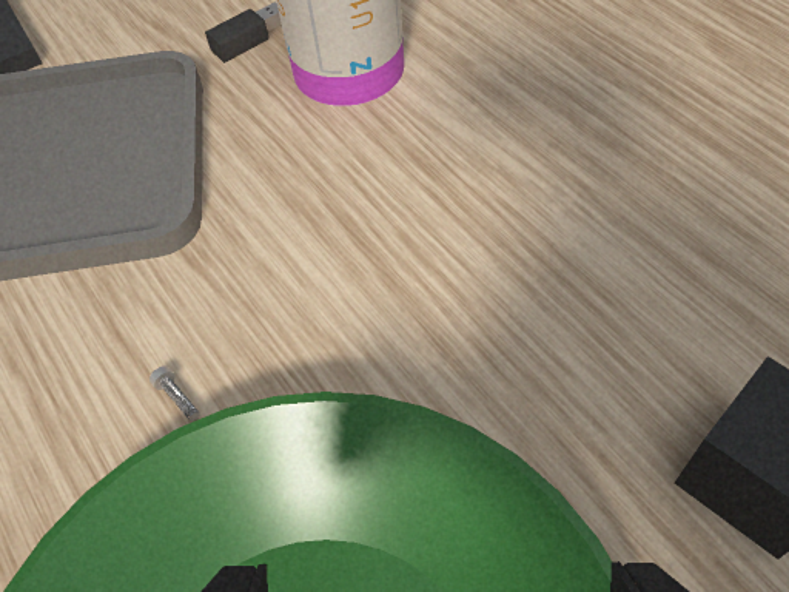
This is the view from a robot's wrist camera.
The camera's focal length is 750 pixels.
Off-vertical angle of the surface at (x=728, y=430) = 90°
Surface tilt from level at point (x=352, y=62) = 90°
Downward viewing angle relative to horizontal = 56°
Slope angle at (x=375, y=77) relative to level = 90°
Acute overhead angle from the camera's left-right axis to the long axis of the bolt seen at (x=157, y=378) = 48°
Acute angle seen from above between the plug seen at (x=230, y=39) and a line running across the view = 39°
